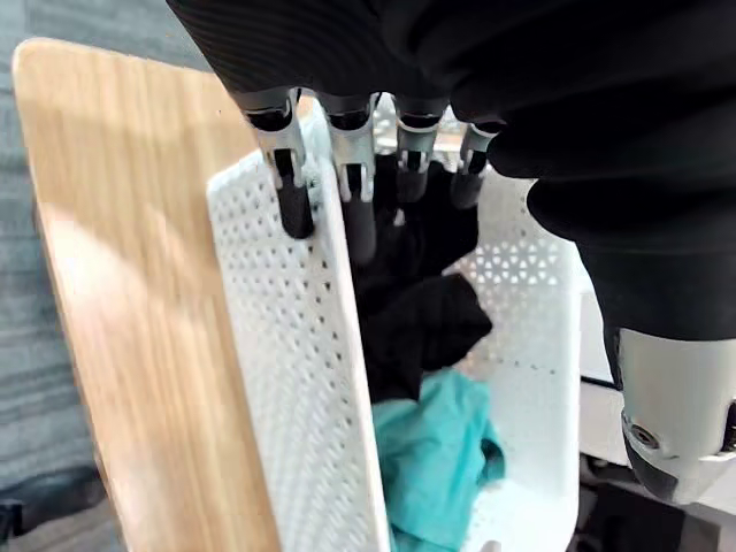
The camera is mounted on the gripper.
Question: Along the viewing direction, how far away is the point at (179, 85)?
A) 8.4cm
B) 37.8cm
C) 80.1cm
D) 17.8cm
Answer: D)

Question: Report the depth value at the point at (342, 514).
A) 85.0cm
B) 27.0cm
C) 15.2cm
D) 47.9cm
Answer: C)

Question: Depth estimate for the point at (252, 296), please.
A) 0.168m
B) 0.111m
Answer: A)

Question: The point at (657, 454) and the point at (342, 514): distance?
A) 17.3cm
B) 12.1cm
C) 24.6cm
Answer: B)

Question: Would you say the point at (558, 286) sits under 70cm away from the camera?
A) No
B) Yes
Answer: B)

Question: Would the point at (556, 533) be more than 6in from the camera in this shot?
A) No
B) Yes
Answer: B)

